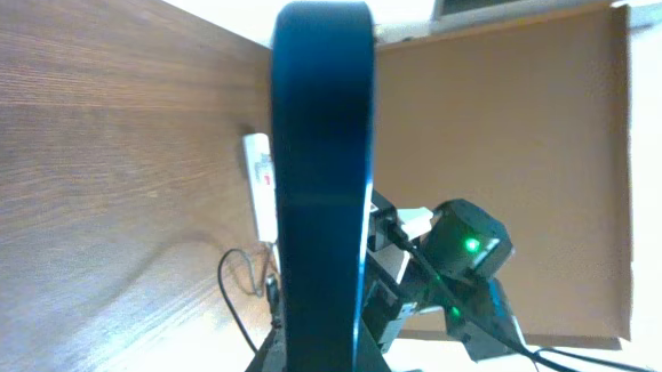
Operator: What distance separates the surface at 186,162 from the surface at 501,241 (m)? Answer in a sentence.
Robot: The direct distance between the surface at 186,162 and the surface at 501,241 works out to 0.408 meters.
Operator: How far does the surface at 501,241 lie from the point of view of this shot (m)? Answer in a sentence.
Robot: The distance between the lens and the surface at 501,241 is 0.340 meters.
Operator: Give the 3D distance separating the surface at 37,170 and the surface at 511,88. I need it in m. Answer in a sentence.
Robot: The estimated distance from the surface at 511,88 to the surface at 37,170 is 0.955 meters.
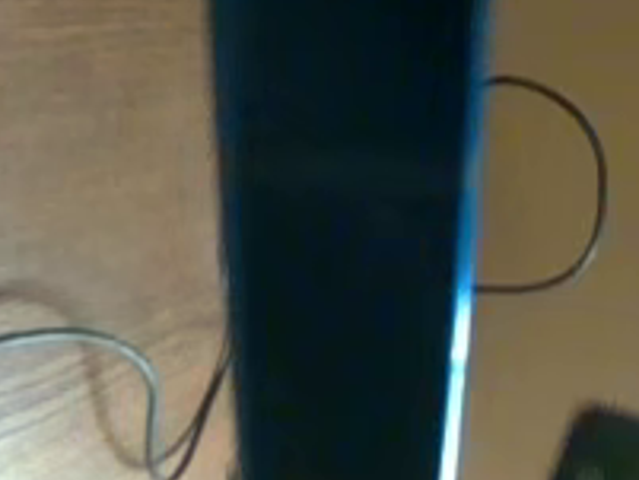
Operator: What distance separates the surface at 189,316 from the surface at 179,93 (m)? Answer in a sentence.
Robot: The direct distance between the surface at 189,316 and the surface at 179,93 works out to 0.130 meters.
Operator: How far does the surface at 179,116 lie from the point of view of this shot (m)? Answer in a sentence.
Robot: The distance between the lens and the surface at 179,116 is 0.521 meters.
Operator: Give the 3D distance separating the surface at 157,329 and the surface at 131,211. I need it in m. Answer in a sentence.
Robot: The estimated distance from the surface at 131,211 to the surface at 157,329 is 0.077 meters.
